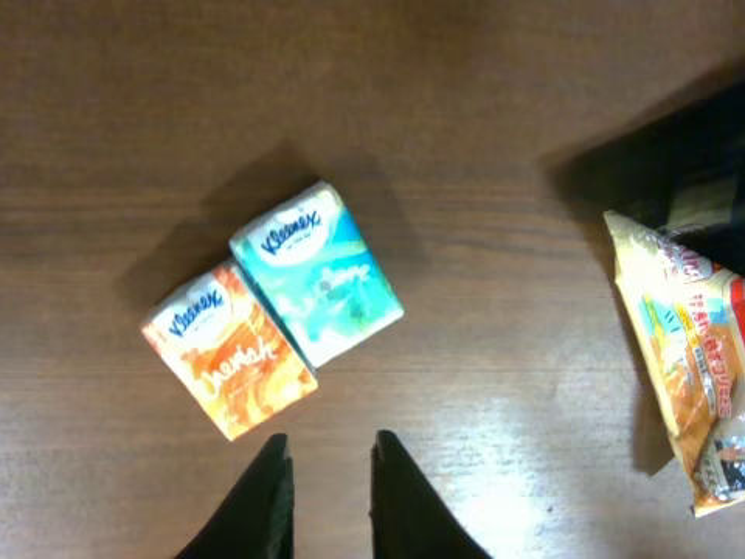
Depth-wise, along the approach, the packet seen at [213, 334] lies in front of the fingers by 12.7 cm.
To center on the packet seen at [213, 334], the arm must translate left.
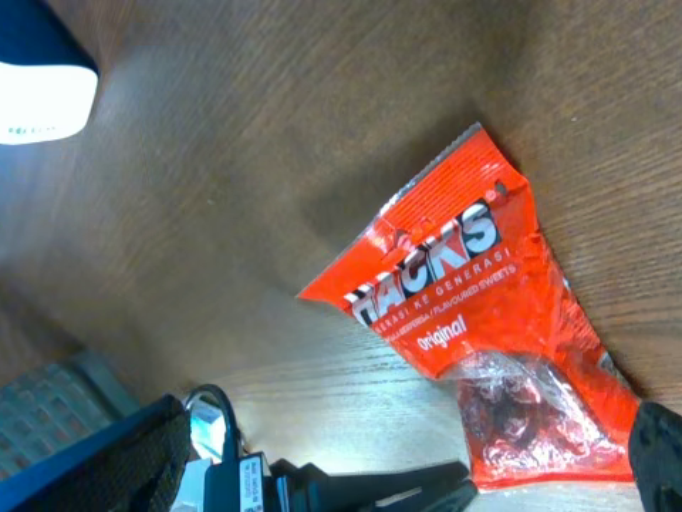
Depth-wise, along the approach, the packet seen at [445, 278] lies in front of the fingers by 10.8 cm.
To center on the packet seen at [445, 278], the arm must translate right.
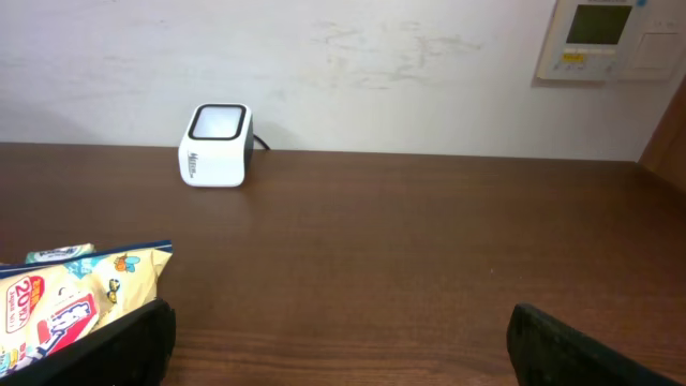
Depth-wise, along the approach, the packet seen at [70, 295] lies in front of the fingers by 12.2 cm.
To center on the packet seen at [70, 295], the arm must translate left.
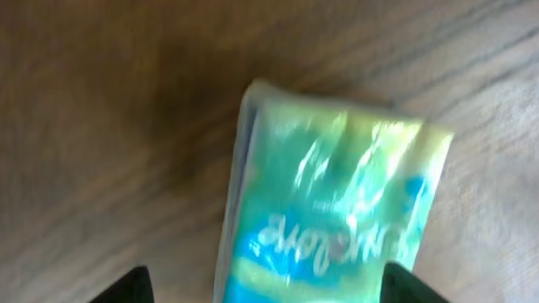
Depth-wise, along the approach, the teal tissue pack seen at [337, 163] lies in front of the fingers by 1.6 cm.
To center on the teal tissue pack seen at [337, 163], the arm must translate right.
